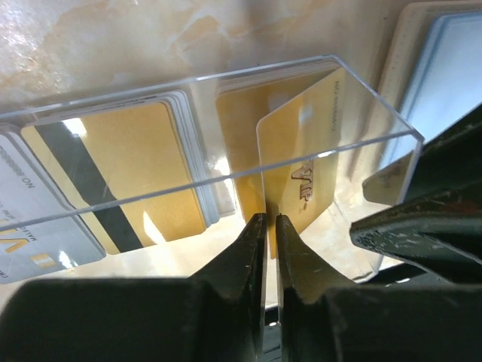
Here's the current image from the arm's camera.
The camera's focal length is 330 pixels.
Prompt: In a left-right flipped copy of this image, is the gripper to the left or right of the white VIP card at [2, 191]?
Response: left

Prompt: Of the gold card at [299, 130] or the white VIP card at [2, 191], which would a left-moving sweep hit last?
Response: the white VIP card

